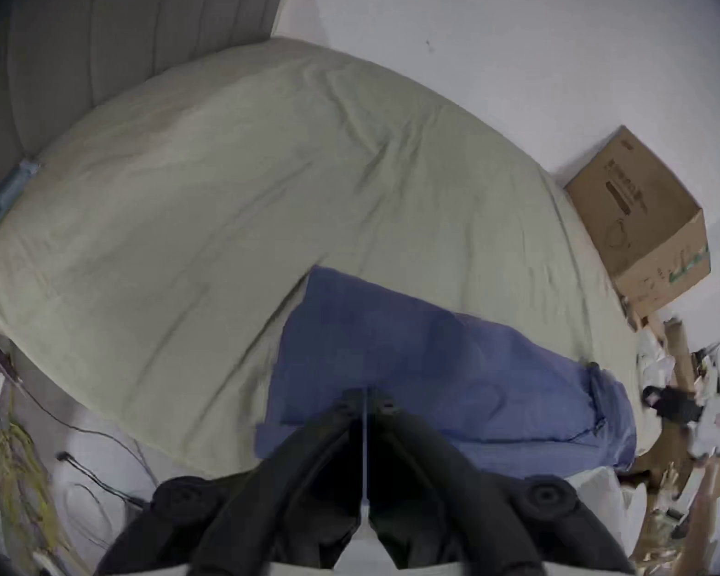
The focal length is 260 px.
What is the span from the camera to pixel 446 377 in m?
0.210

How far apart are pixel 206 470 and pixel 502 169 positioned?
0.792 metres

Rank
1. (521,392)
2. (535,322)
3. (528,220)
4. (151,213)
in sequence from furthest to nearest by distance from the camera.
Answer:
1. (528,220)
2. (535,322)
3. (521,392)
4. (151,213)

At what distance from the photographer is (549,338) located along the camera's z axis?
0.315 m

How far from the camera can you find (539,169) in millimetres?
869

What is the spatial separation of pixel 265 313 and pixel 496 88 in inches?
45.55

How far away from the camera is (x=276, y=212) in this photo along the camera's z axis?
0.782 feet

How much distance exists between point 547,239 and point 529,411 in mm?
432

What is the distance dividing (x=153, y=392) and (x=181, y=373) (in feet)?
0.082

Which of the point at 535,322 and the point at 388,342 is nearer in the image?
the point at 388,342

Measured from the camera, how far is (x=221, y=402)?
0.478ft

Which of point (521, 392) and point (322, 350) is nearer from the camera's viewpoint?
point (322, 350)

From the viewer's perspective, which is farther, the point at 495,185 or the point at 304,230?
the point at 495,185

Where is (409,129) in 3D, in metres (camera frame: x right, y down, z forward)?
(0.101, -0.324, 0.465)

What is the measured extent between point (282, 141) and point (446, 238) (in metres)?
0.249

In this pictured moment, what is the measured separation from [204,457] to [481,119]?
125.7 centimetres

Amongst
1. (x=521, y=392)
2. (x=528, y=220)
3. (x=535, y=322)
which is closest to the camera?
(x=521, y=392)

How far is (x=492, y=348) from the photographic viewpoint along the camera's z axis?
244 millimetres

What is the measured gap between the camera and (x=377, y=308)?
0.723ft

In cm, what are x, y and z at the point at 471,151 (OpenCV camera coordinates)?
(27.6, -33.7, 55.1)

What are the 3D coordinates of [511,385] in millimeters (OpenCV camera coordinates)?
(152, 99, 224)

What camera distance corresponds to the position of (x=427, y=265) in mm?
279

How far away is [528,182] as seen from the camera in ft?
2.117
